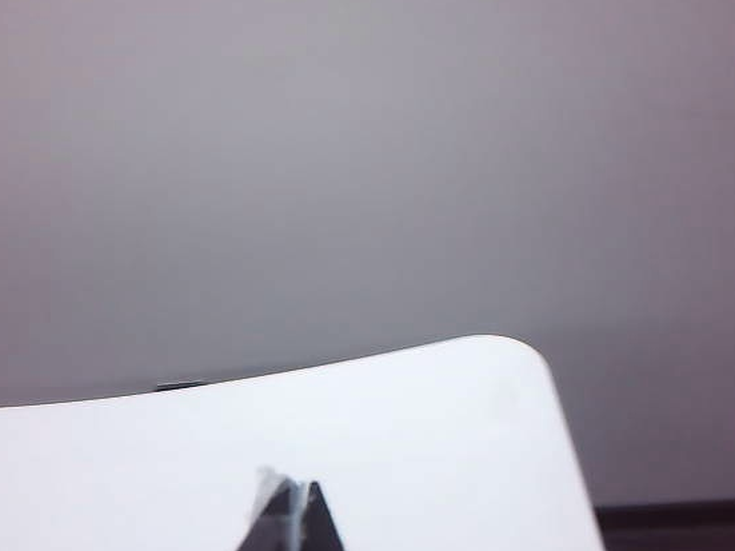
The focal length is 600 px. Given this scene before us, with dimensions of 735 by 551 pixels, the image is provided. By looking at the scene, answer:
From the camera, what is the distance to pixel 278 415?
0.474 meters

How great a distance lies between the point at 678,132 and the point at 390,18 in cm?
36.1

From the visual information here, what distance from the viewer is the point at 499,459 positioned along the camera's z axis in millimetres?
403

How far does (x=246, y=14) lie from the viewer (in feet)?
2.224

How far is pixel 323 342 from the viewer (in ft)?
3.008

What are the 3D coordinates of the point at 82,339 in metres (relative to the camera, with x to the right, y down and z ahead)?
(-0.446, 0.100, 0.948)

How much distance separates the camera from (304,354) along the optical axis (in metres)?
0.932

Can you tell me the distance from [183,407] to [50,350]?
0.583 meters

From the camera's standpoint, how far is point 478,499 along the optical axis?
0.379 meters

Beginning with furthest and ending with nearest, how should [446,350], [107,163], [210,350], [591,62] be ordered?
[210,350] > [107,163] > [591,62] > [446,350]

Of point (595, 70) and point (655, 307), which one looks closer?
point (595, 70)

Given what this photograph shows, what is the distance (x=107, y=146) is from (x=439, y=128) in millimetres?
425

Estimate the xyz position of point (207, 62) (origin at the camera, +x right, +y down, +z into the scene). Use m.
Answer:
(-0.189, -0.253, 0.709)

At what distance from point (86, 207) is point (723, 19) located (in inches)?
31.70

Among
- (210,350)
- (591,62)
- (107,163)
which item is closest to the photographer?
(591,62)

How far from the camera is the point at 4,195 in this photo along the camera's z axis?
0.824m

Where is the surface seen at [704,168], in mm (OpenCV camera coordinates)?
(405, -128, 736)

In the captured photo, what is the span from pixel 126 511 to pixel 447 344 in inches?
10.66

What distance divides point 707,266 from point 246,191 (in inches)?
24.14

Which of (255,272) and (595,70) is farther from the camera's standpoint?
(255,272)

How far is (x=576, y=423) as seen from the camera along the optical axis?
3.174ft

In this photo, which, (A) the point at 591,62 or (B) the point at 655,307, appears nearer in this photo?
(A) the point at 591,62

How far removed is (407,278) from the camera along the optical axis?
2.780 ft
